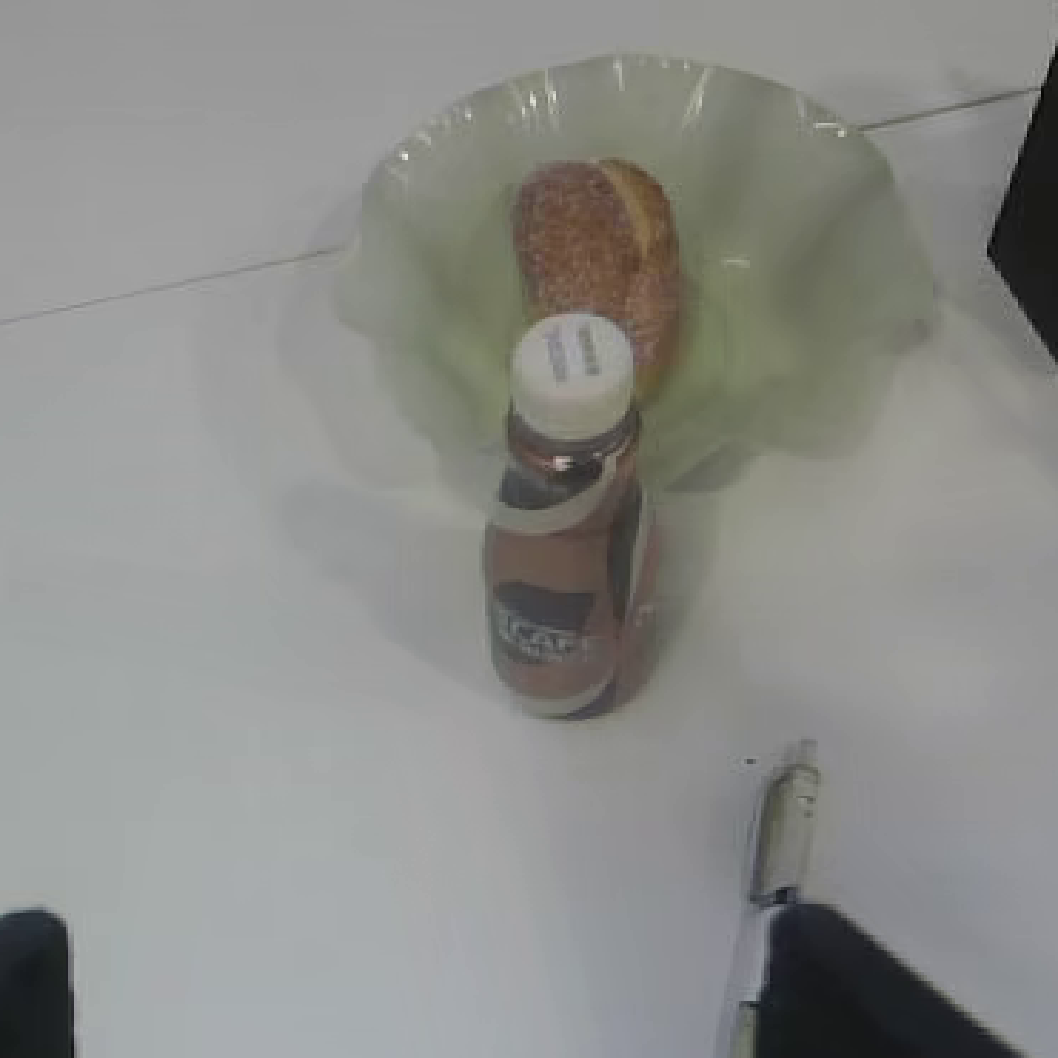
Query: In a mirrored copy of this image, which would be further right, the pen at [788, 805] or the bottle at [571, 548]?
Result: the bottle
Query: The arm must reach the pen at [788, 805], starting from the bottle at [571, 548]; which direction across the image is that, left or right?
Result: right
